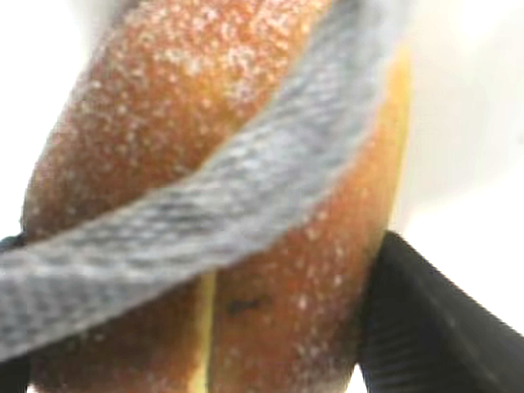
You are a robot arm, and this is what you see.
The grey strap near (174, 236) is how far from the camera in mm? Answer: 91 mm
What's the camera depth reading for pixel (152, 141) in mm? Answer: 92 mm
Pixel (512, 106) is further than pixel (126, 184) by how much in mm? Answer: 35 mm
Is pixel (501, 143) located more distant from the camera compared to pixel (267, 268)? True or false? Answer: true
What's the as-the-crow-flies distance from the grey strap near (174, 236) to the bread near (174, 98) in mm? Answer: 19 mm
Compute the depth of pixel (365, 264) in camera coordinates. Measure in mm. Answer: 105 mm
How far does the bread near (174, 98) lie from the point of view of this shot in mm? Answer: 91 mm
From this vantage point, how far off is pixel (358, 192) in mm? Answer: 100 mm
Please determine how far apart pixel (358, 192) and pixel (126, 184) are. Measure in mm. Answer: 34 mm
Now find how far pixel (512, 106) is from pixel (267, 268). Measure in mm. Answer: 62 mm
